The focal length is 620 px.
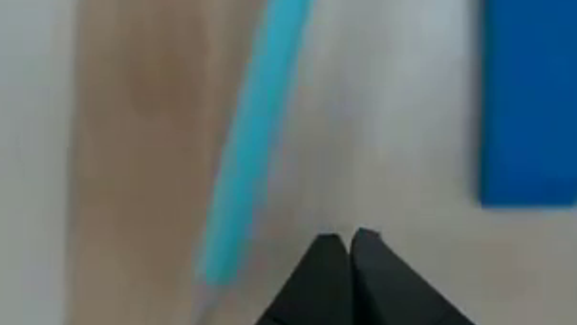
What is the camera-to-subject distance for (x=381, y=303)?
7.7 centimetres

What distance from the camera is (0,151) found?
110 millimetres

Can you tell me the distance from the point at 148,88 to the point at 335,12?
0.036m

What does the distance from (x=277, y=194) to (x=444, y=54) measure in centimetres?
3.9

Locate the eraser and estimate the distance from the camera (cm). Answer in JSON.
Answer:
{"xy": [541, 69], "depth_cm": 11.0}

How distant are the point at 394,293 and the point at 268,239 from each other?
38 millimetres

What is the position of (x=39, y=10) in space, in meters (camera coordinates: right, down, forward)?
(-0.044, -0.027, 0.108)

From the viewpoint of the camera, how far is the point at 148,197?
11.3 cm

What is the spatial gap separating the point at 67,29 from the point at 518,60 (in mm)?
80

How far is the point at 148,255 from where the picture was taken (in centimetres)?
11.4

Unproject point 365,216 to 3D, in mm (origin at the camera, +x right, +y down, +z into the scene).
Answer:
(14, 10, 115)

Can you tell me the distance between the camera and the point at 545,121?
0.112 metres

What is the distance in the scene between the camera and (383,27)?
0.111 meters

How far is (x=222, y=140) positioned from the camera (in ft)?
0.368

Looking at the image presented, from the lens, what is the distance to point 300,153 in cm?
11.3
